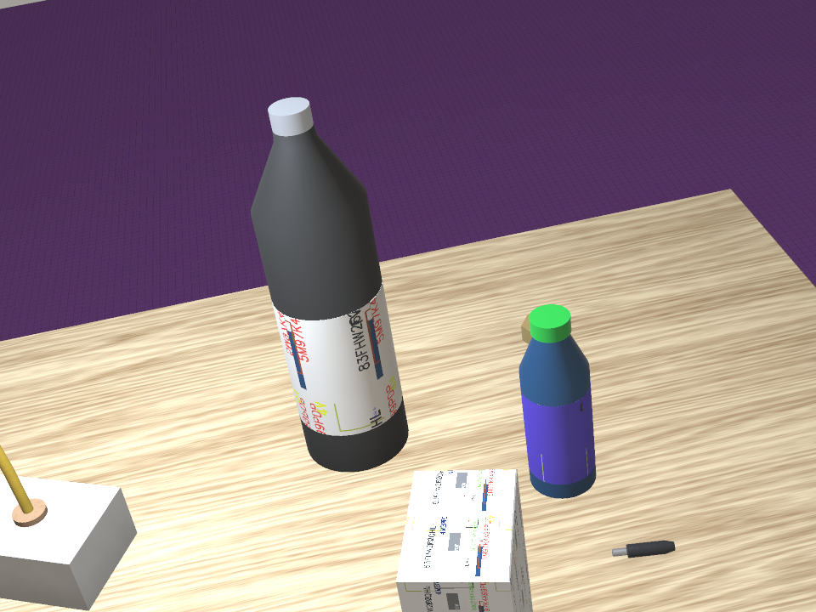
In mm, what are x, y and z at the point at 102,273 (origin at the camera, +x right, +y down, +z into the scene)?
(-808, -87, 3148)

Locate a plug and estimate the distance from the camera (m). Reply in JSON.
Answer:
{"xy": [645, 549], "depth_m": 0.861}

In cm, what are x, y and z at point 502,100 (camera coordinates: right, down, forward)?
(29.3, -63.5, 368.2)

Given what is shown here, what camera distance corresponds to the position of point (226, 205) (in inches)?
132.49

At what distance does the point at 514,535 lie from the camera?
0.700m

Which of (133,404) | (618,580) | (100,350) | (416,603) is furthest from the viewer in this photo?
(100,350)

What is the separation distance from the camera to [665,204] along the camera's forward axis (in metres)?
1.265

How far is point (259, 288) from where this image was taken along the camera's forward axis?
123.6 centimetres

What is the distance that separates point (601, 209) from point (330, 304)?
226.5 cm

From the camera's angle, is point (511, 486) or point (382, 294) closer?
point (511, 486)

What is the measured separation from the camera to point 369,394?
3.101 ft

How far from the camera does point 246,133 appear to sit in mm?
3735

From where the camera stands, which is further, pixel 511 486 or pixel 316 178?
pixel 316 178

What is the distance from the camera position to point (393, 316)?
1161 millimetres

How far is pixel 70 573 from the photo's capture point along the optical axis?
87.1cm

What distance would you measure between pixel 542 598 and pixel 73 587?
0.345 meters

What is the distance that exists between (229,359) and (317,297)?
0.918 ft

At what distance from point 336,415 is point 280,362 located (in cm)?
18.9
